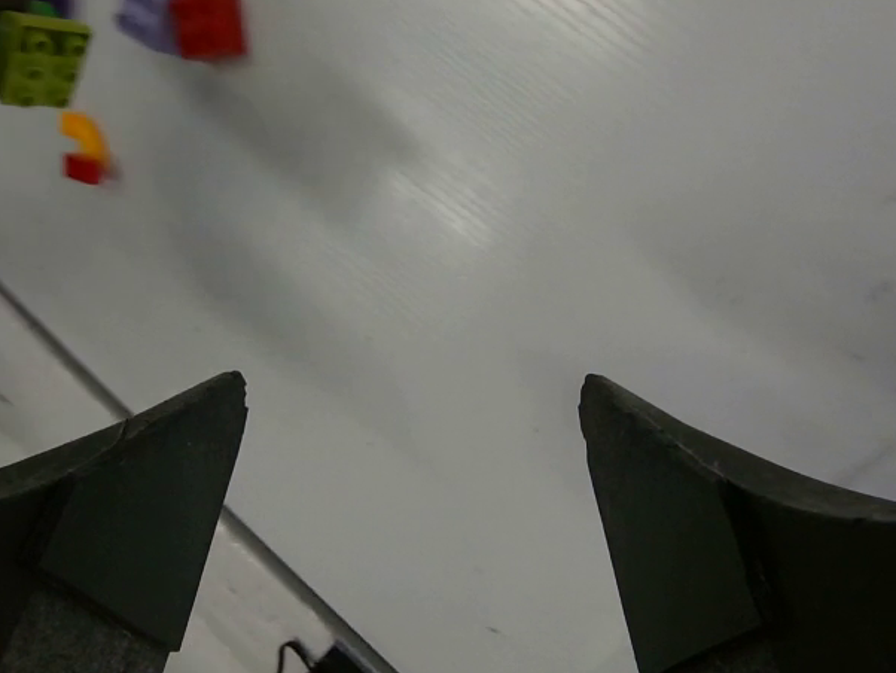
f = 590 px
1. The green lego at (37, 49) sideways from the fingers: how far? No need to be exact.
The left-right offset of the green lego at (37, 49) with respect to the end effector is 0.17 m left.
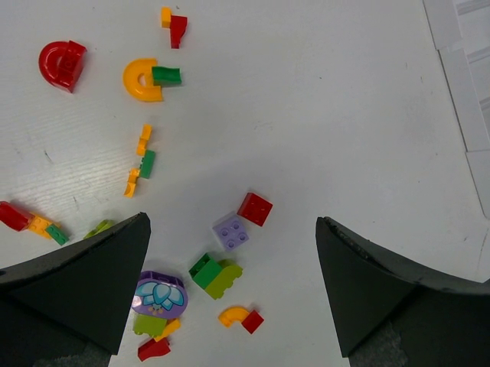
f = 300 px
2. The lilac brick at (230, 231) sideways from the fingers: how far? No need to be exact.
The left-right offset of the lilac brick at (230, 231) with respect to the end effector is 0.01 m left.
